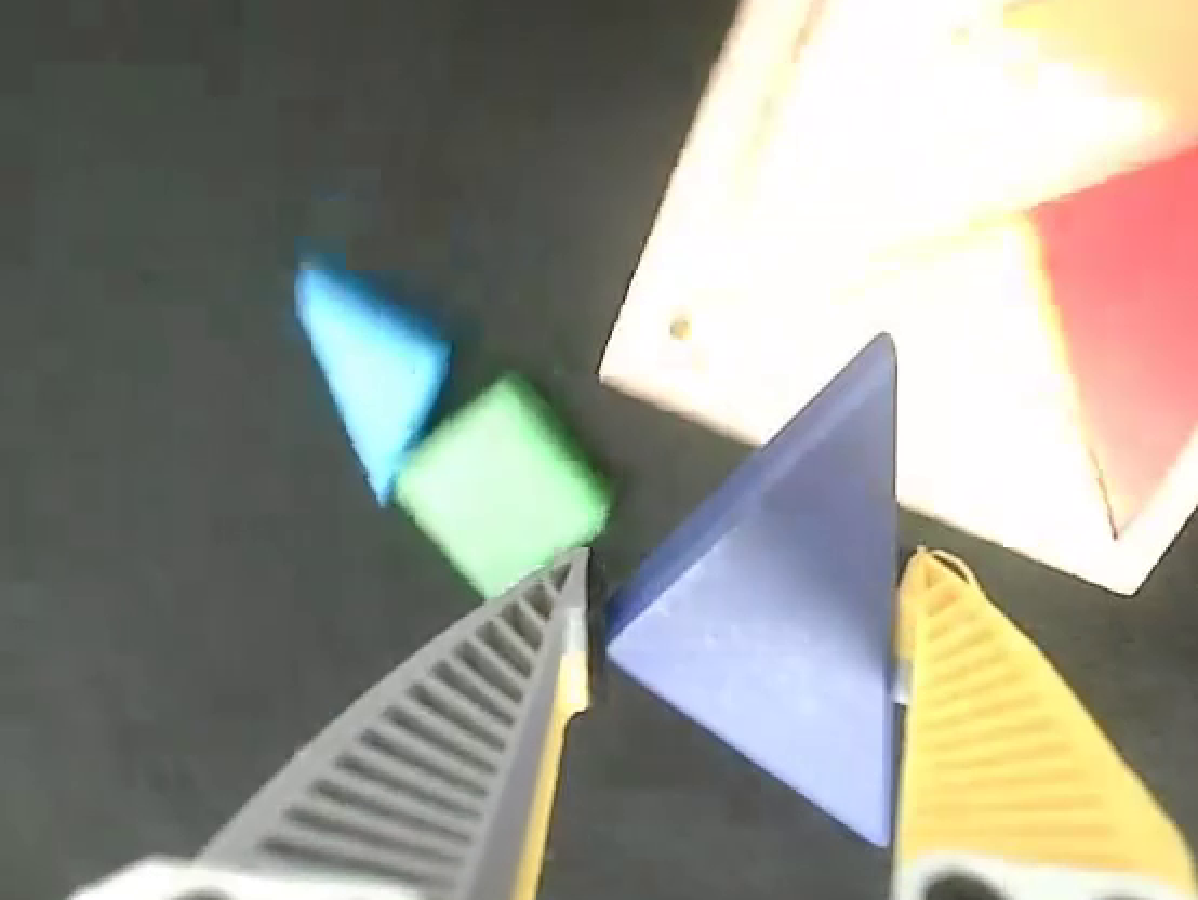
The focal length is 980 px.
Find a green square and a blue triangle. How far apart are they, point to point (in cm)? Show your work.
Green square: pixel (498, 485), depth ≈ 21.0 cm
Blue triangle: pixel (381, 358), depth ≈ 20.3 cm
Offset across the image ≈ 3.5 cm
Depth offset = 21.0 - 20.3 = 0.7 cm
Distance = √(offset across the image² + depth offset²) = √(3.5² + 0.7²) = 3.6 cm
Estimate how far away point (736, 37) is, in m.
0.18
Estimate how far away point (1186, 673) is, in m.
0.21
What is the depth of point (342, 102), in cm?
19.2
